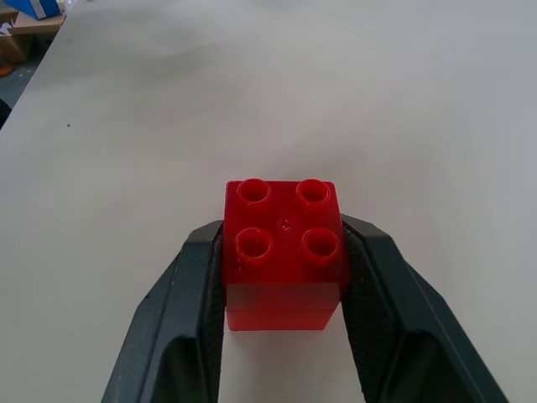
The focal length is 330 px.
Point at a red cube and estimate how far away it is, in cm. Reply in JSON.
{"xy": [284, 257], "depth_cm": 7.8}
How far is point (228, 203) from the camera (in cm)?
8.8
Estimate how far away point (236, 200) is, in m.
0.088
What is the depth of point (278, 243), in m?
0.080
